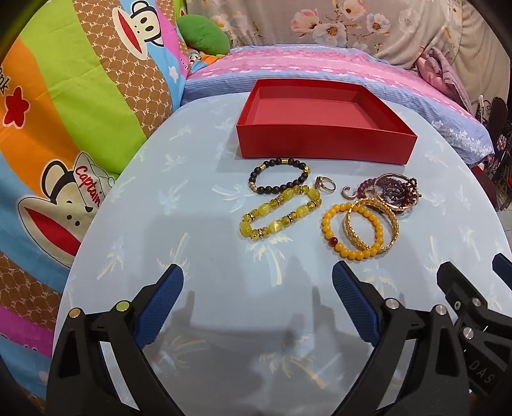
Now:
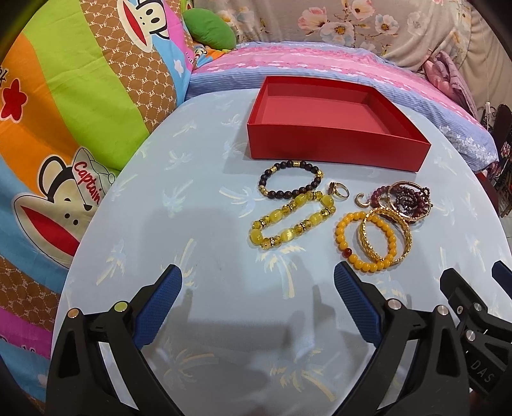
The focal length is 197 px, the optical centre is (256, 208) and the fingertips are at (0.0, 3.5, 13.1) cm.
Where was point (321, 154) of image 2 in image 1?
[310, 151]
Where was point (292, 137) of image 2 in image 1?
[279, 135]
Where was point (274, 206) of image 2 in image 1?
[262, 201]
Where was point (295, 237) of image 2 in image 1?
[282, 229]
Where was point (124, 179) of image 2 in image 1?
[122, 181]
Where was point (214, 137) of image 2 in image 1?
[208, 140]
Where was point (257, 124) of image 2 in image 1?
[247, 125]
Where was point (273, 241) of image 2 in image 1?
[261, 232]
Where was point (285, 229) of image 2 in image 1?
[273, 221]
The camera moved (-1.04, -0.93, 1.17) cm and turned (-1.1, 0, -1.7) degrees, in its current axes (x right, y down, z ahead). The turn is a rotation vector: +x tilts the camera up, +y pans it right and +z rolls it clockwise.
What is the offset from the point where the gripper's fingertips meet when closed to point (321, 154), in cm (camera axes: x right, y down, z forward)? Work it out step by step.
In image 1: (310, 151)
Lens distortion: too large to triangulate
Depth ≈ 21.9 cm
Right of the camera ≈ 7.8 cm
Down from the camera ≈ -6.4 cm
Offset = (right, down, depth) - fingertips = (7.8, -6.4, 21.9) - (0.0, 3.5, 13.1) = (7.8, -9.9, 8.8) cm
Between the fingers? no
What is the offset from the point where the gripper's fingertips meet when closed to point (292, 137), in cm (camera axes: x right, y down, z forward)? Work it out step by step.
In image 1: (279, 135)
Lens distortion: too large to triangulate
Depth ≈ 20.7 cm
Right of the camera ≈ 4.1 cm
Down from the camera ≈ -7.9 cm
Offset = (right, down, depth) - fingertips = (4.1, -7.9, 20.7) - (0.0, 3.5, 13.1) = (4.1, -11.4, 7.6) cm
Between the fingers? no
